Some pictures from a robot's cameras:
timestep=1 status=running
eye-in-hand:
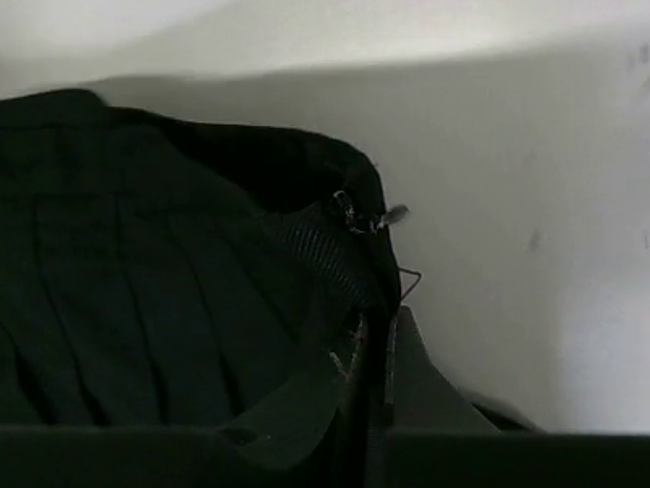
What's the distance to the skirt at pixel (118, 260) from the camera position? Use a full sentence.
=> The camera's distance to the skirt at pixel (118, 260) comes out to 29.6 cm.
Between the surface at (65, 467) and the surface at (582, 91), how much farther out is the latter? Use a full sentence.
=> The surface at (582, 91) sits deeper in the scene than the surface at (65, 467), by 20.8 cm.
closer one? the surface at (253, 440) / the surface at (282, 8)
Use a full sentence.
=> In the depth comparison of the surface at (253, 440) and the surface at (282, 8), the closer one is the surface at (253, 440).
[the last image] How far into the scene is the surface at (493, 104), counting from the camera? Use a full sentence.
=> The camera's distance to the surface at (493, 104) comes out to 26.0 cm.
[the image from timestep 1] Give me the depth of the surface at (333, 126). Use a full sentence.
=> The surface at (333, 126) is at a depth of 29.6 cm.
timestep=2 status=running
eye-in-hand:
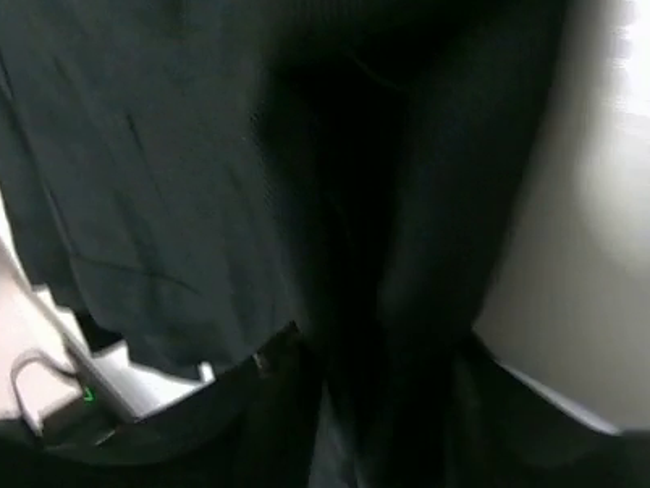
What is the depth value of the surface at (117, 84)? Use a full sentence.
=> In this image, the depth of the surface at (117, 84) is roughly 18.9 cm.
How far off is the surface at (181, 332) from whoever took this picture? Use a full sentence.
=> From where the picture was taken, the surface at (181, 332) is about 25.2 cm away.
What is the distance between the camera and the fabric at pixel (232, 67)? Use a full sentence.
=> The distance from the camera to the fabric at pixel (232, 67) is 12.3 cm.
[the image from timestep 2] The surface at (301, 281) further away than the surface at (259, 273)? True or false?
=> false
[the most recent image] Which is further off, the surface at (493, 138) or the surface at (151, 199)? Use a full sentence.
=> In terms of distance to the camera, between the surface at (493, 138) and the surface at (151, 199) the larger belongs to the surface at (151, 199).
